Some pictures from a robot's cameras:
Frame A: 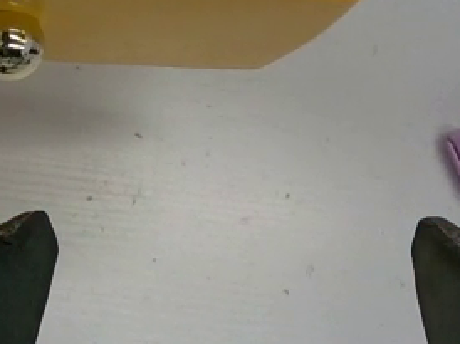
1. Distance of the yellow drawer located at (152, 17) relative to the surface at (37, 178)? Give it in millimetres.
152
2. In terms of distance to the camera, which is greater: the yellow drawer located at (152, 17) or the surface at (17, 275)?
yellow drawer located at (152, 17)
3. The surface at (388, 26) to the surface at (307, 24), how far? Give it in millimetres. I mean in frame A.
227
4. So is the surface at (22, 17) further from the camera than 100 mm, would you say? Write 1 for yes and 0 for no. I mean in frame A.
1
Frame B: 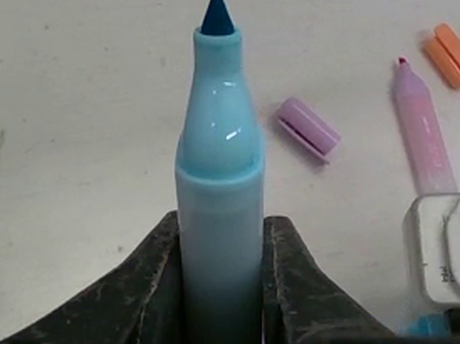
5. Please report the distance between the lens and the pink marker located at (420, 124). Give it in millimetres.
424
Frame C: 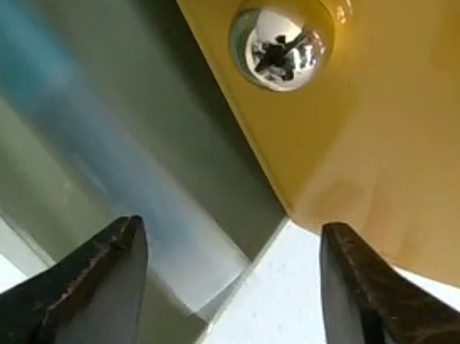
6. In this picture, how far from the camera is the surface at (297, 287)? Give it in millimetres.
454
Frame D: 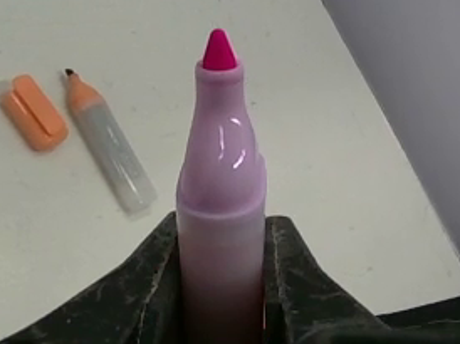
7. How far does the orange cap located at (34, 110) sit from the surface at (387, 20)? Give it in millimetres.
469
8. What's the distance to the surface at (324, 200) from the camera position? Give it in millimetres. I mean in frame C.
213
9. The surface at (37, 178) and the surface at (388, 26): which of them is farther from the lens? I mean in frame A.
surface at (388, 26)
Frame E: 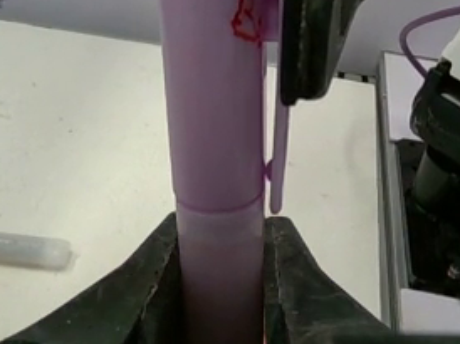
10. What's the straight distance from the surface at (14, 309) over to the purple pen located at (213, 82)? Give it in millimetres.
421
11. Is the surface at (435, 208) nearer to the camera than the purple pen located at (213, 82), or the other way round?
purple pen located at (213, 82)
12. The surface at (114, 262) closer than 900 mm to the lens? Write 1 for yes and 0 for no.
1
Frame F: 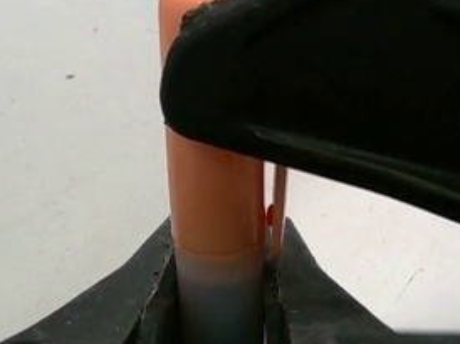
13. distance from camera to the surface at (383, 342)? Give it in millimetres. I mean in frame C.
79
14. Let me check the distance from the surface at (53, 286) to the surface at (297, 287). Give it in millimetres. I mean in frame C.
365
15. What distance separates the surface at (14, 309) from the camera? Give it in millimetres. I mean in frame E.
471
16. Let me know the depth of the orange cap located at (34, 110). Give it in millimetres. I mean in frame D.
393
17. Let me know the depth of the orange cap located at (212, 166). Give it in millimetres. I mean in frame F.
90
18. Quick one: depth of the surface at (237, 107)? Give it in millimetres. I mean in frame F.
82
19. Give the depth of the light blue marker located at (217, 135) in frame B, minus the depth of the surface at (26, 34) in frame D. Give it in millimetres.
-333
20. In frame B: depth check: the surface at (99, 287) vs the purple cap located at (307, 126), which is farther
purple cap located at (307, 126)
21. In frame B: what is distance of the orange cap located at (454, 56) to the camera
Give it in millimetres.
450
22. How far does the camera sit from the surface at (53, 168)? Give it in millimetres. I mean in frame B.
353
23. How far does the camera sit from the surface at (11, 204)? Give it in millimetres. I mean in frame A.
330
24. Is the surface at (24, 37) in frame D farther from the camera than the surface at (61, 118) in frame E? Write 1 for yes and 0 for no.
0
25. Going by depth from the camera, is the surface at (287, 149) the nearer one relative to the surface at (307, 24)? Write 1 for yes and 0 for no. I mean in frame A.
0
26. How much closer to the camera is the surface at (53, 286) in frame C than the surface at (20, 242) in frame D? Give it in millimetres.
270
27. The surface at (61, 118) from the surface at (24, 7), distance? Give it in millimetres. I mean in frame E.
265
